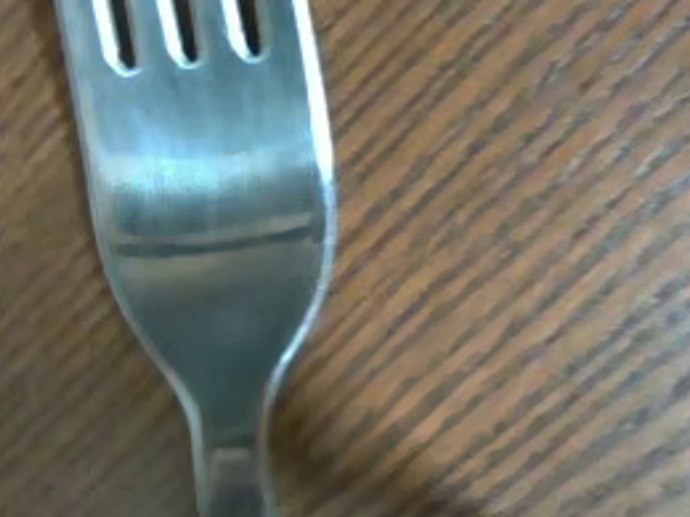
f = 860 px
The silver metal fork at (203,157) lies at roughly 0.09 m from the camera.
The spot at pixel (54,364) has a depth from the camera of 0.10 m.
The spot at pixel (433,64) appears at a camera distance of 0.10 m.
